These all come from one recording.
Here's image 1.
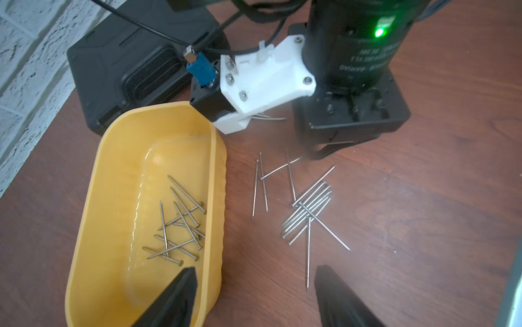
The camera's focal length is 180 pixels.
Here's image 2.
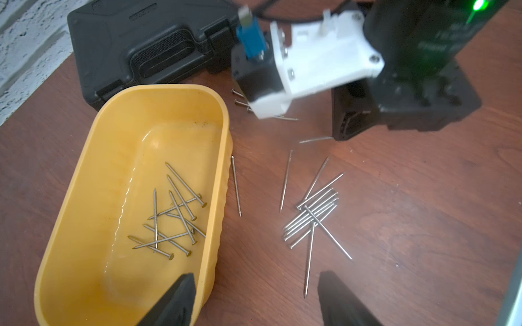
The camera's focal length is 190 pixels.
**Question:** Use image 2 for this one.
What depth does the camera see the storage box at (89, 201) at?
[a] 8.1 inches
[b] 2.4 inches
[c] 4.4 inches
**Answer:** [a]

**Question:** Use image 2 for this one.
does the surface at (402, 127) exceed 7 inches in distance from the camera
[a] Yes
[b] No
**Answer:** [b]

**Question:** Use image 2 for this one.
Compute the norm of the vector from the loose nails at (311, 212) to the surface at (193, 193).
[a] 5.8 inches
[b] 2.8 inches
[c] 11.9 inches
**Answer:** [a]

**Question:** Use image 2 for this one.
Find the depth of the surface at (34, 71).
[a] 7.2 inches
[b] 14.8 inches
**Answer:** [b]

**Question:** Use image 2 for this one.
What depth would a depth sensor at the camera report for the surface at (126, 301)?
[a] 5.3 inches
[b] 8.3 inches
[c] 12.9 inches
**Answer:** [b]

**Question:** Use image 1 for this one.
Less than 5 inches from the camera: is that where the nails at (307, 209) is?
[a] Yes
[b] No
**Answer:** [b]

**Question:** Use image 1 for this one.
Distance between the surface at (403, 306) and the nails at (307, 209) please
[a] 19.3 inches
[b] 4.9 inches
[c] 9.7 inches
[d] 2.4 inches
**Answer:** [b]

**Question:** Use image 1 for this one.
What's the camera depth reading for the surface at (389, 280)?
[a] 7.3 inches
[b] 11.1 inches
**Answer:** [a]

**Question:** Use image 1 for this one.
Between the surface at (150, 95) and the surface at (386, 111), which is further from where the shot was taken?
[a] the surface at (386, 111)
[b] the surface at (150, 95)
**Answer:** [b]

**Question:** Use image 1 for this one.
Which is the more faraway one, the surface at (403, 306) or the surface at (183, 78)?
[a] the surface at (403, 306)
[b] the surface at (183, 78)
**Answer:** [b]

